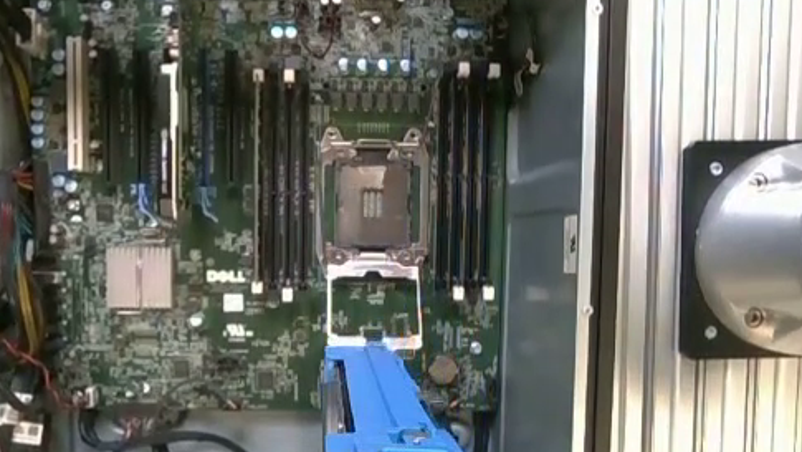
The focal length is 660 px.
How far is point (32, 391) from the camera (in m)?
0.425
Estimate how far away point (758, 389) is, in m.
0.506
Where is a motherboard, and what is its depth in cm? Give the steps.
Location: (275, 176)
Edge pixels: (50, 192), (501, 192)
Size in pixels = 501 - 50 = 451 px
Actual size ≈ 31.2 cm
Depth = focal length × actual size / size in pixels = 660 × 31.2 / 451 = 45.7 cm
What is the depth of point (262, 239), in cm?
45.9
